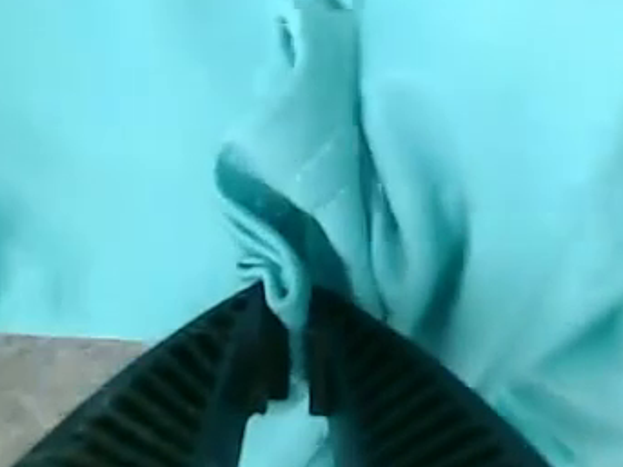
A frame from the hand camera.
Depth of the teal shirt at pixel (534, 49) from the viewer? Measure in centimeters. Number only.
12.7

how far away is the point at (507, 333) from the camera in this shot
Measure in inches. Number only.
5.8

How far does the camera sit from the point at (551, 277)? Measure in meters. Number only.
0.141

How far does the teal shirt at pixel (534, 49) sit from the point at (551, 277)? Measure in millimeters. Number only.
40

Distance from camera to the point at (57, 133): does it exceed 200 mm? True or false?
false

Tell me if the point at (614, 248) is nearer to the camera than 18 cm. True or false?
true

